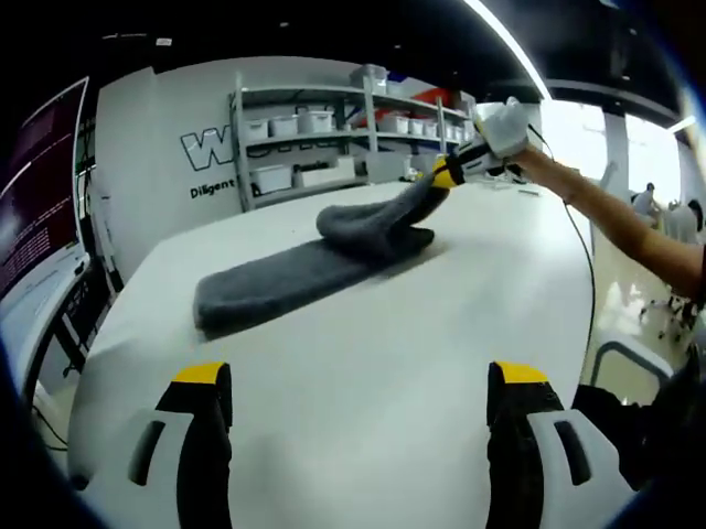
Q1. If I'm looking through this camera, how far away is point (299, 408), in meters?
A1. roughly 0.142 m

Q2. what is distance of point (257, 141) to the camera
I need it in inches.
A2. roughly 71.9 in

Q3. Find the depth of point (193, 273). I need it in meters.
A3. roughly 0.390 m

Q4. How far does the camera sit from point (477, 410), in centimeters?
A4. roughly 12.2 cm

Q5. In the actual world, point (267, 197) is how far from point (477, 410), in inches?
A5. roughly 92.1 in

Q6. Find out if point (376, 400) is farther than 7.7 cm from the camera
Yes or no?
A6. yes

